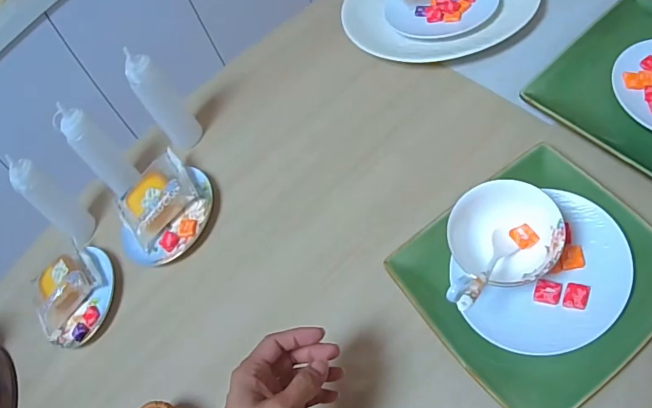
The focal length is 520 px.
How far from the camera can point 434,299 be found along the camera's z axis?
47.0 cm

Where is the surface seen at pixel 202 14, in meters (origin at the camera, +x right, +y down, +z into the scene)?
(-0.488, -0.683, 1.789)

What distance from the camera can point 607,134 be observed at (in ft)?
1.666

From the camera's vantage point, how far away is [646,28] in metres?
0.573

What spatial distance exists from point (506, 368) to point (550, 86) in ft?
1.119

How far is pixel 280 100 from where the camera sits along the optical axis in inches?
28.63

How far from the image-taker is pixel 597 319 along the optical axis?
0.406 meters

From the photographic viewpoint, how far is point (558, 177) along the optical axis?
49.9cm

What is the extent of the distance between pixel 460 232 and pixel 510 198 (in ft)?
0.204

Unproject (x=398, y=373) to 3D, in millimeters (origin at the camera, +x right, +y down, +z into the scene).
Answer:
(62, 157, 455)

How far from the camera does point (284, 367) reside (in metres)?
0.418

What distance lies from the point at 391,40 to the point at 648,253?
1.514ft

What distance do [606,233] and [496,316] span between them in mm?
137

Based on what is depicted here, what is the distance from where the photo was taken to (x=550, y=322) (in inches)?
16.69

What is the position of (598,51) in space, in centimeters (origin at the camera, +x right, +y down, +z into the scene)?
(33.9, -19.6, 56.7)

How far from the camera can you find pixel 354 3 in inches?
30.27
